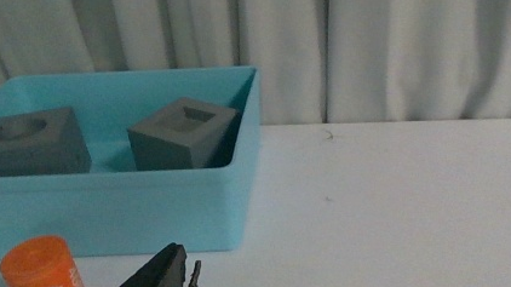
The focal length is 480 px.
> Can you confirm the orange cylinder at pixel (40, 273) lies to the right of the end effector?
No
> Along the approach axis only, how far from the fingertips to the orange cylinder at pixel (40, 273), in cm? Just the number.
17.6
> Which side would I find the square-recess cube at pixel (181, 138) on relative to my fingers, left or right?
left
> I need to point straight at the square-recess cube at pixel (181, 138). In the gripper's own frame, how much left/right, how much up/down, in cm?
left by 15.7 / down by 18.0
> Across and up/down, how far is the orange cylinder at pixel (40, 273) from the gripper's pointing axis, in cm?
left by 21.5 / down by 18.9
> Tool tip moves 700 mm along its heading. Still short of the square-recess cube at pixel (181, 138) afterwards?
No
